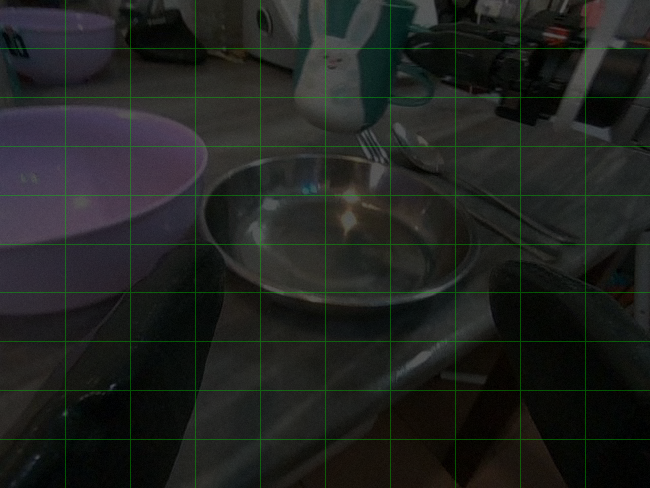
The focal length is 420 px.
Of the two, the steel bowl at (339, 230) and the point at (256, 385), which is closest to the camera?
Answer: the point at (256, 385)
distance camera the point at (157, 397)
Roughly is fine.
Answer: 6 cm
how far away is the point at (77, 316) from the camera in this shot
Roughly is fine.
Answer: 19 cm
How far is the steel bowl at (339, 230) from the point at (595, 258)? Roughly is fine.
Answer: 18 cm
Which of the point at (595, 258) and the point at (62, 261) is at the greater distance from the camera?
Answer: the point at (595, 258)
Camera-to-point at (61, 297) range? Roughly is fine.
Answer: 16 cm
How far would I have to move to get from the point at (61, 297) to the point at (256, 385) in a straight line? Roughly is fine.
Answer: 9 cm
